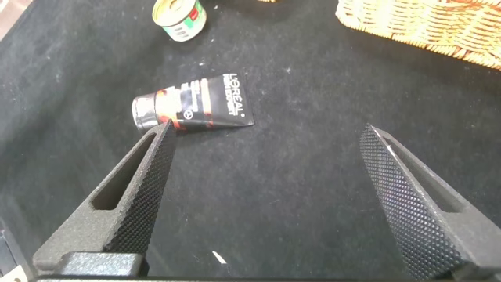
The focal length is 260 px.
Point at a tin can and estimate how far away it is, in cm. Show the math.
Location: (180, 15)
Endpoints: (154, 20), (206, 20)
Span in pixels = 206 − 154 = 52 px
Real span ≈ 6.8 cm
Distance from the camera = focal length × real span ÷ span in pixels = 260 × 6.8 ÷ 52 = 34.0 cm
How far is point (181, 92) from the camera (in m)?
0.29
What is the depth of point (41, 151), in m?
0.40
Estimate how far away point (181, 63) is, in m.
0.35
